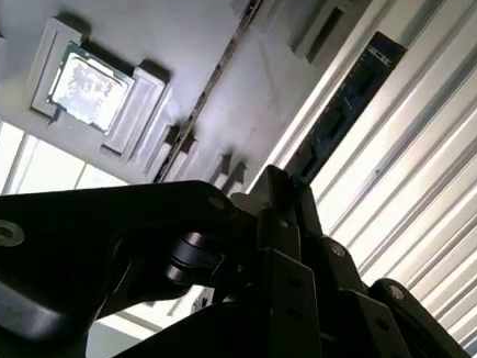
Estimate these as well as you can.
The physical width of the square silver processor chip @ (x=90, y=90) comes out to 3.6 centimeters.
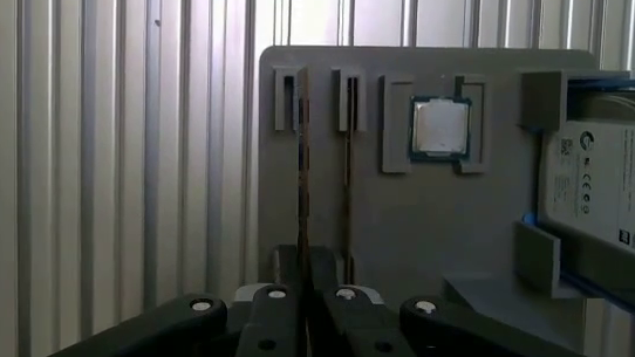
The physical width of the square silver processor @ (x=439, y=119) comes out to 3.2 centimeters.
